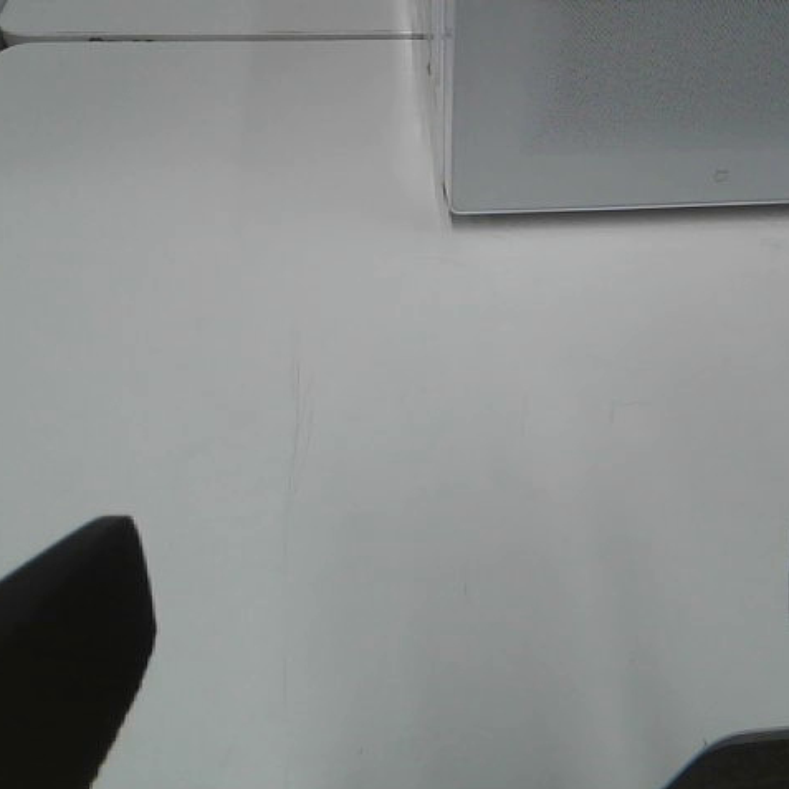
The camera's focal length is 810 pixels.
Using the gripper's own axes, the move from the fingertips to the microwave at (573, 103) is 2 in right, 2 in up and 15 in forward.
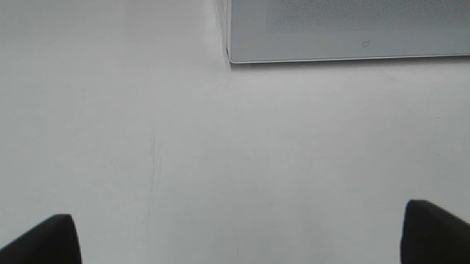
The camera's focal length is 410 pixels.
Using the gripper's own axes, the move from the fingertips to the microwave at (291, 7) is 2 in right, 2 in up and 15 in forward.
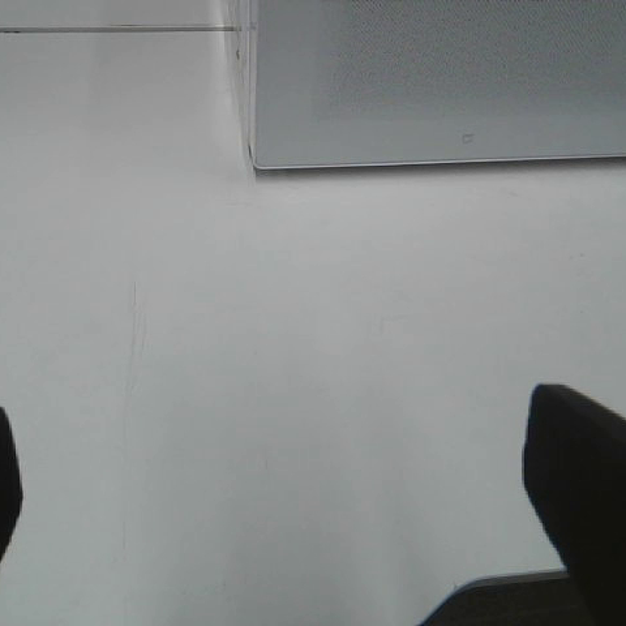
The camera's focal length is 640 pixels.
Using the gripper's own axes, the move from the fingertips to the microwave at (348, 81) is 2 in right, 2 in up and 15 in forward.
